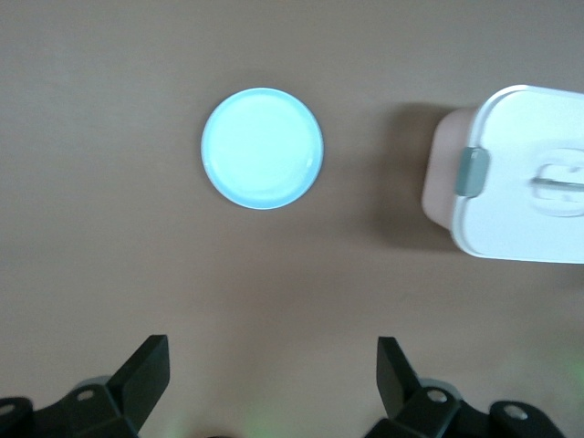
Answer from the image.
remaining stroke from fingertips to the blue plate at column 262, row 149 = 41.5 cm
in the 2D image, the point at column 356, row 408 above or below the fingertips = below
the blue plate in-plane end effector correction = left: 4.2 cm / up: 14.4 cm
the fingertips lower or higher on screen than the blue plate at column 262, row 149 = lower
